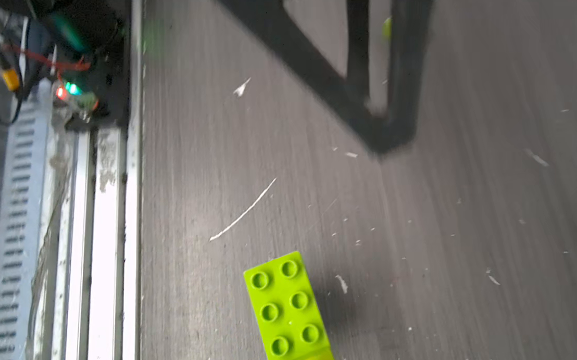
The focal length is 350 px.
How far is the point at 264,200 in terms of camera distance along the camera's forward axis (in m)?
0.33

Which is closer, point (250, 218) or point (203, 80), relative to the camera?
point (250, 218)

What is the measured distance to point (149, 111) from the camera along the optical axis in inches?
14.69

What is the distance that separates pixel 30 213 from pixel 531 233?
460 mm

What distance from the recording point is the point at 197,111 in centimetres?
36.7

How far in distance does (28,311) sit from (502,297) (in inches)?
16.14

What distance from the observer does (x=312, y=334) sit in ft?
0.55

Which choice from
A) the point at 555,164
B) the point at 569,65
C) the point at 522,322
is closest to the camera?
the point at 522,322

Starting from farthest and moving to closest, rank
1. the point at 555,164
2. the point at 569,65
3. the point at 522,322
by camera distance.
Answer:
the point at 569,65 → the point at 555,164 → the point at 522,322

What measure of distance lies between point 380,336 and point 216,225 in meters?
0.17

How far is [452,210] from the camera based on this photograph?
0.30m

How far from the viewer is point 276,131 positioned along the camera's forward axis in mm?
349

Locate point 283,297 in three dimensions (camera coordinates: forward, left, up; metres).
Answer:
(0.174, 0.002, -0.055)

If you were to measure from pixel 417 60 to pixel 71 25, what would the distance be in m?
0.34

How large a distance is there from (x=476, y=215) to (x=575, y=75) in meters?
0.17

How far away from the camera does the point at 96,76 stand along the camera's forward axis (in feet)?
1.23

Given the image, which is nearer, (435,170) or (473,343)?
(473,343)

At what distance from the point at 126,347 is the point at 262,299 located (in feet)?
0.65

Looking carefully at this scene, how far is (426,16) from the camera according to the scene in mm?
97

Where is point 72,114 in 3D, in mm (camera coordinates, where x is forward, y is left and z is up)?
(367, 206, 57)

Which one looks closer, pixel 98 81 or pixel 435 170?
pixel 435 170

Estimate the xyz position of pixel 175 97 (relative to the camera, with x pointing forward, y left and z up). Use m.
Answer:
(0.375, 0.113, 0.077)

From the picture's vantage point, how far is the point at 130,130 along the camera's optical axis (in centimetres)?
36.9
